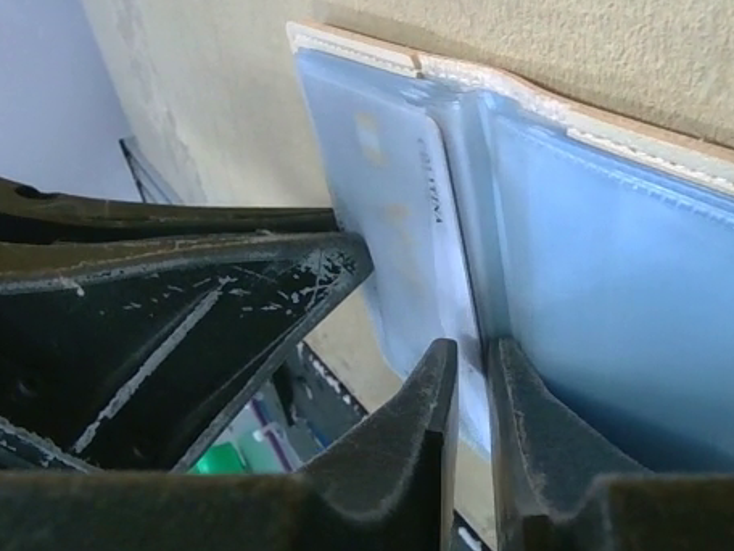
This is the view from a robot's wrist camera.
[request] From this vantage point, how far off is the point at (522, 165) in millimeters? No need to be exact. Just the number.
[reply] 123
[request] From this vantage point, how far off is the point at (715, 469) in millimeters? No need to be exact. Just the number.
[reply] 107
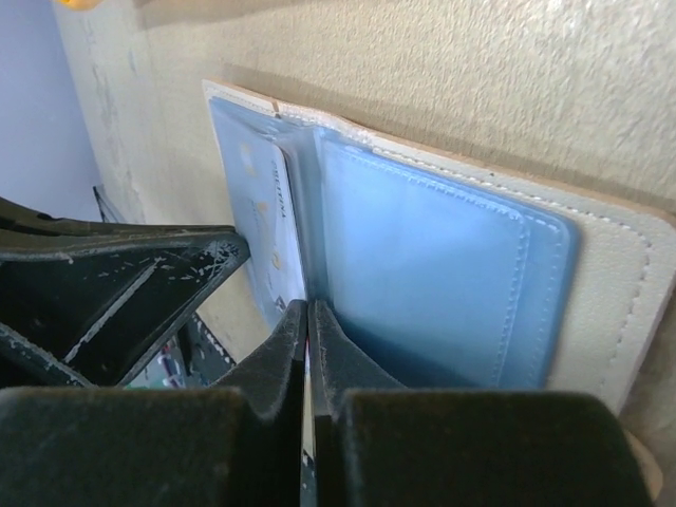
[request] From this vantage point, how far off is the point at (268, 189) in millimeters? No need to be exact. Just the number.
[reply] 147
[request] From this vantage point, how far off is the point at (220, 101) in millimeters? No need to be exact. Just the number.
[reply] 176
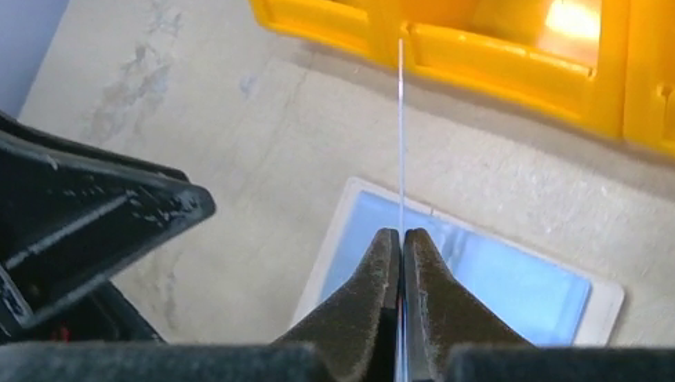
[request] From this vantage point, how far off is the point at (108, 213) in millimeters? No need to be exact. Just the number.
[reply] 237
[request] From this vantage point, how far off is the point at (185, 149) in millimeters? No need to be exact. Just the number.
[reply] 450
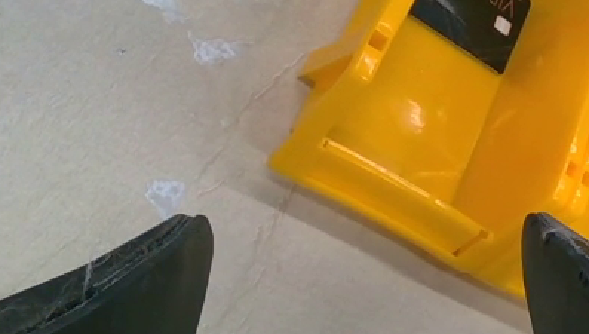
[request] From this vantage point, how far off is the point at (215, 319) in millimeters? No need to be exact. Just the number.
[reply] 300
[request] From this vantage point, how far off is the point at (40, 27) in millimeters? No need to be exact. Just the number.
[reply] 278
